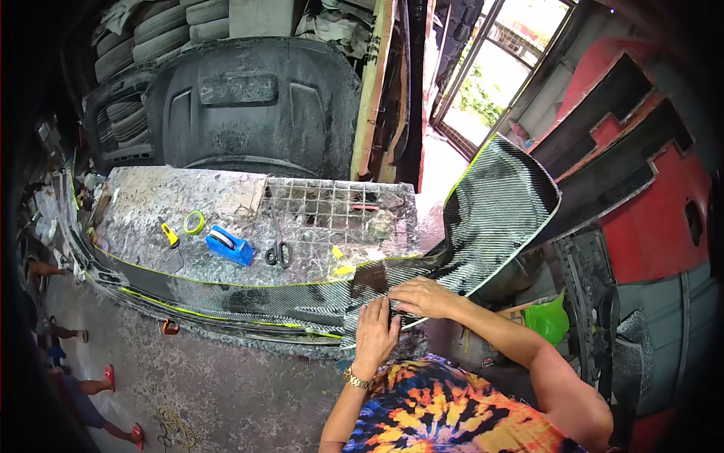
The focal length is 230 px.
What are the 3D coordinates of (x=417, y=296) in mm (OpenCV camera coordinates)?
(89, 141, 439)

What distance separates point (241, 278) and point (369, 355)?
0.476 meters

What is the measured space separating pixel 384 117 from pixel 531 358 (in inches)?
63.81

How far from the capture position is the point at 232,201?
74.4 centimetres

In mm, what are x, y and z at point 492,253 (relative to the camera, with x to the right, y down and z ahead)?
(273, 65, 477)

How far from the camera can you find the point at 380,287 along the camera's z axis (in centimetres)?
53.1

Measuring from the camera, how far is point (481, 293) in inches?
63.31

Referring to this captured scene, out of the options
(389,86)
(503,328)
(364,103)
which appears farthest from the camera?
(389,86)

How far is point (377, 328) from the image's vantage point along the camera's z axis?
435mm

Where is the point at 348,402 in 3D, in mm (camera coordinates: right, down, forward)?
(-48, 355, 364)

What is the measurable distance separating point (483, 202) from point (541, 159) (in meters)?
0.950

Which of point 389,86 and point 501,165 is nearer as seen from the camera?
point 501,165

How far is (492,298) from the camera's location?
1.517 meters

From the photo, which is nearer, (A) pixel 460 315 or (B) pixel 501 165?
(A) pixel 460 315

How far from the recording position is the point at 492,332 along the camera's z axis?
1.183 ft

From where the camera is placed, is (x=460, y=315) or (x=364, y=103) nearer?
(x=460, y=315)

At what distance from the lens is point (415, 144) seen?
5.103 ft

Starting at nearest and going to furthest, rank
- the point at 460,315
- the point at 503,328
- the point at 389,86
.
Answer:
the point at 503,328 < the point at 460,315 < the point at 389,86

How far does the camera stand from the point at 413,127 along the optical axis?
1441mm

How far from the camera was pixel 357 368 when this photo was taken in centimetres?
40.0

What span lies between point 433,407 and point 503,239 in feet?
1.256

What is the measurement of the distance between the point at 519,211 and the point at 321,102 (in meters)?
1.242

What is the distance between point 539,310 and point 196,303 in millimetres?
1500
